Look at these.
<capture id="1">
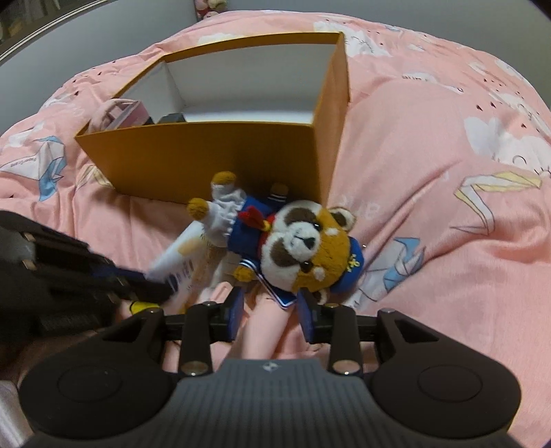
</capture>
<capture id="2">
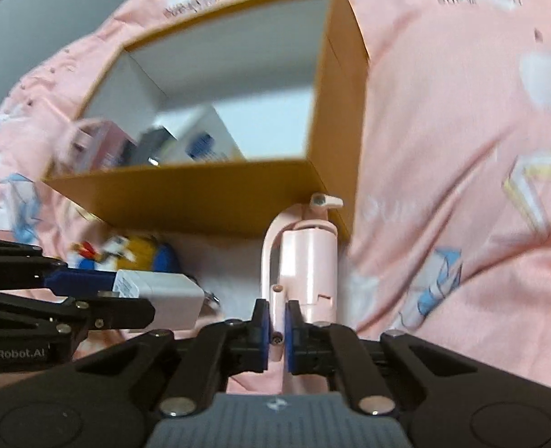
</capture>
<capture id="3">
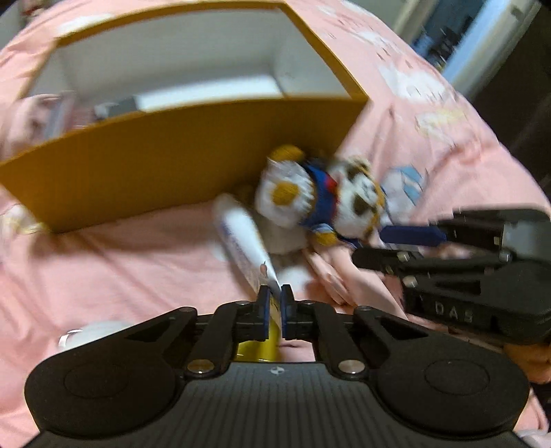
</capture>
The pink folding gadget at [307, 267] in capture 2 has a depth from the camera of 17.6 cm.
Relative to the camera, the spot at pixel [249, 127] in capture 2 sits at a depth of 36.5 cm.
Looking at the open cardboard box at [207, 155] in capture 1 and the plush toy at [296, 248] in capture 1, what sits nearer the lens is the plush toy.
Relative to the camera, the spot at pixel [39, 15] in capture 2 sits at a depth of 112.6 cm.
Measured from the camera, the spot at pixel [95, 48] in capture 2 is 59.2 cm away.
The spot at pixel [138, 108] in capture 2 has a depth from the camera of 42.1 cm.
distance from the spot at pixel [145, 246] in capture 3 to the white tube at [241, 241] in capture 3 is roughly 9.5 cm
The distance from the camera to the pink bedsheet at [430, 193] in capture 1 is 18.7 cm.
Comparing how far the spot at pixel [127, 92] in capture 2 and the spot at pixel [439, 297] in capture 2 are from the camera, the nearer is the spot at pixel [439, 297] in capture 2.
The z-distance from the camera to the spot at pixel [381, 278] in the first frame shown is 17.2 cm.
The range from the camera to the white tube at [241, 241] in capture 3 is 18.5 cm.
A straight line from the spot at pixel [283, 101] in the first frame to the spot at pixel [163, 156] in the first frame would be 22.7 cm long.
